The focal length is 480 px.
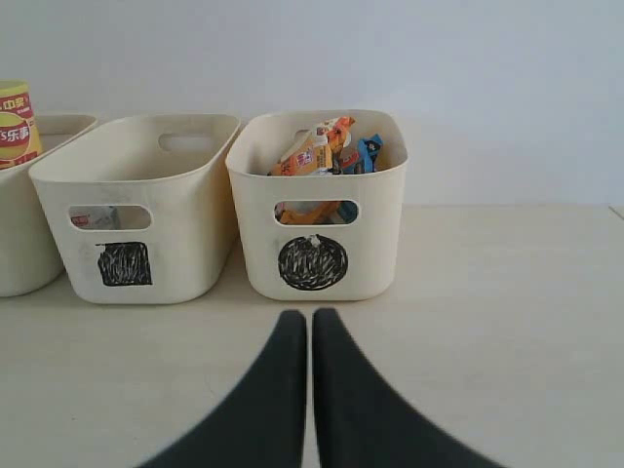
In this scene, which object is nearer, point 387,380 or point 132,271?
point 387,380

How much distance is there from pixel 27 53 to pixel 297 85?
1.154 ft

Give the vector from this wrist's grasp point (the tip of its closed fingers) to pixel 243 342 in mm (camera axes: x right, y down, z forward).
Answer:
(-61, 86, 322)

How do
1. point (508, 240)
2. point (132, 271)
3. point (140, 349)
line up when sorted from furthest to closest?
point (508, 240) → point (132, 271) → point (140, 349)

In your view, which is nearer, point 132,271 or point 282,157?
point 132,271

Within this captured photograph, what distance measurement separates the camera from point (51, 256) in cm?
52.2

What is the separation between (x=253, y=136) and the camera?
0.592 meters

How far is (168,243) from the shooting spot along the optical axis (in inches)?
18.10

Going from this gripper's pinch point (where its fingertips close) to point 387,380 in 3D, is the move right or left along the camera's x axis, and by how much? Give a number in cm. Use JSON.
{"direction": "right", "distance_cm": 6.4}

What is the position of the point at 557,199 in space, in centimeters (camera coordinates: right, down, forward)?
(33.9, -2.1, 66.4)

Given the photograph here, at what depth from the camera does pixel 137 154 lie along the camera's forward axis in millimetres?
640

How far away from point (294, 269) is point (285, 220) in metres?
0.051

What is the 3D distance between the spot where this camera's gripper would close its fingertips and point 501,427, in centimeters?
29.5

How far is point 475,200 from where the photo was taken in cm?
67.5

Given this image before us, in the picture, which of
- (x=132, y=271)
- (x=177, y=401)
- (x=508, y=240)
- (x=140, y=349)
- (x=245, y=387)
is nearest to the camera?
(x=245, y=387)

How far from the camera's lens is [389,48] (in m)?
0.590

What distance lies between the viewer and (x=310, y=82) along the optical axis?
616 mm

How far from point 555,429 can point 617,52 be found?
17.87 inches

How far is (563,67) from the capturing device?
0.585m

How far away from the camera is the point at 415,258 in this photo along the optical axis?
1.830 ft

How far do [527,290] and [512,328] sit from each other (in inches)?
2.71

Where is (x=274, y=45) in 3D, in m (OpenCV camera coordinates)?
(-0.044, -0.210, 0.599)

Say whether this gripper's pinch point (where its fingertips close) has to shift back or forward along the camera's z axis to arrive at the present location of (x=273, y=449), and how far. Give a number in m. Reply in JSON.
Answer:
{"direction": "back", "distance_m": 0.058}

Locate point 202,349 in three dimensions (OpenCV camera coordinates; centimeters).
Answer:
(-9.7, 12.2, 43.6)

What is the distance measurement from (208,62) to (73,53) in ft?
0.572

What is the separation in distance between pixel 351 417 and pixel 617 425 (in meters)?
0.370
